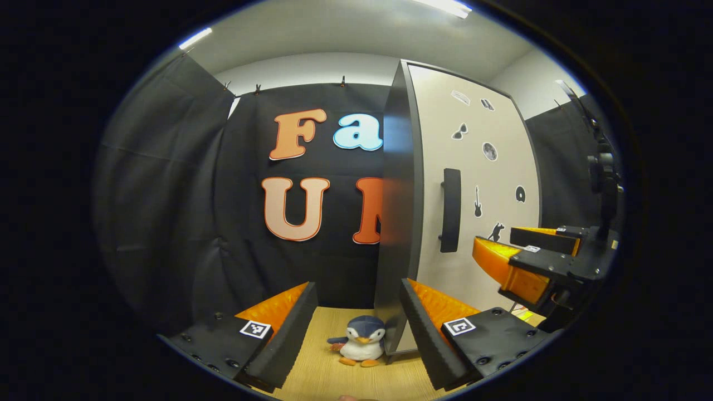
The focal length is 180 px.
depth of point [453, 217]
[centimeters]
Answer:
23.4
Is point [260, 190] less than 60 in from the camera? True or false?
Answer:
True
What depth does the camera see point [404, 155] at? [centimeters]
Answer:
34.1
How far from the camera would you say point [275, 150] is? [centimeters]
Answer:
74.6
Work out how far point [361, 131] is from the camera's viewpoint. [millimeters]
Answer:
774
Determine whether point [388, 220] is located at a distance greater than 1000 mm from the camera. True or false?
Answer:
False
